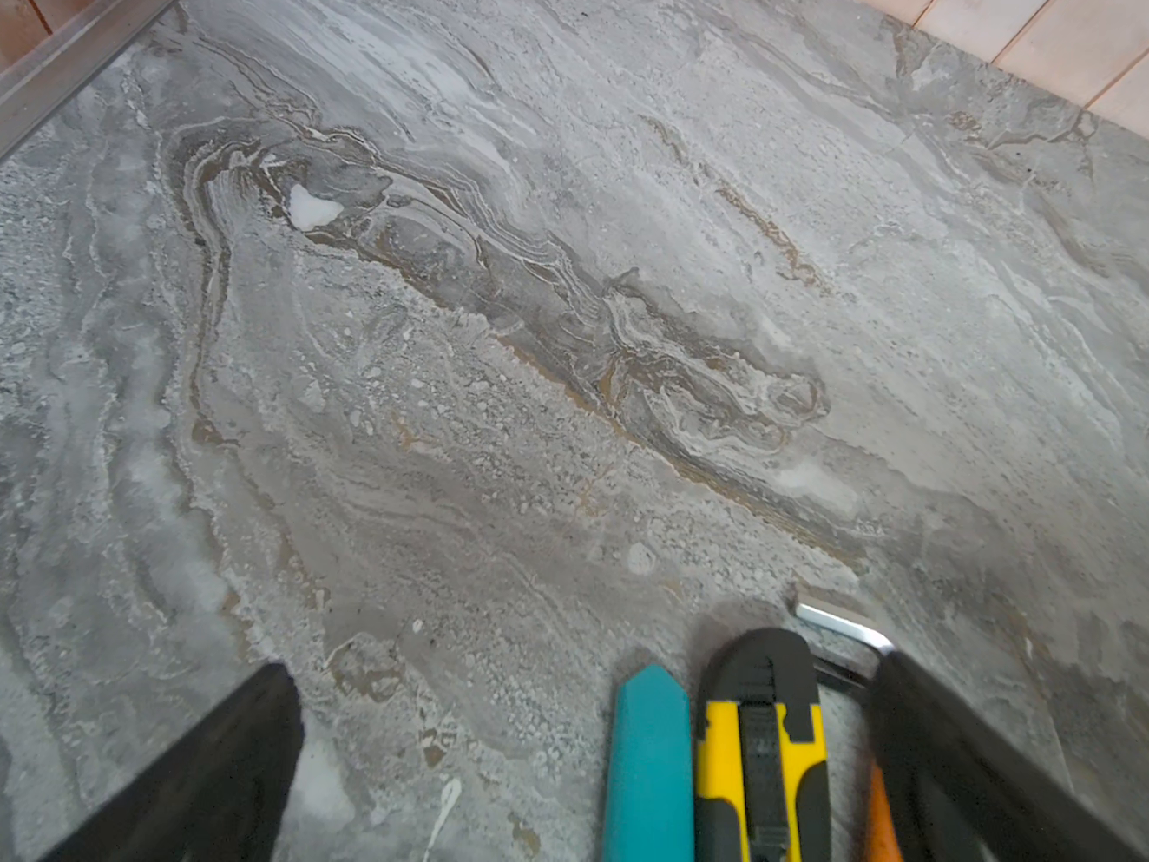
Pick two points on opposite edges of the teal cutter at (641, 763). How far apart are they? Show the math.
Physical size ≈ 2.5 cm
Edge pixels: (608, 763), (692, 763)
Size in pixels = 692 - 608 = 84 px
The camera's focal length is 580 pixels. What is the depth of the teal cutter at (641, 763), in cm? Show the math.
Depth = focal length × physical size / size in pixels = 580 × 2.5 / 84 = 17.3 cm
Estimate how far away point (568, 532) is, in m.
0.21
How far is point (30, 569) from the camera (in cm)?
16.9
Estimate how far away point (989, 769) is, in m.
0.07
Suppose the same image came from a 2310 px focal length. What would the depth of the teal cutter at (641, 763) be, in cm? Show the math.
Depth = focal length × physical size / size in pixels = 2310 × 2.5 / 84 = 68.8 cm
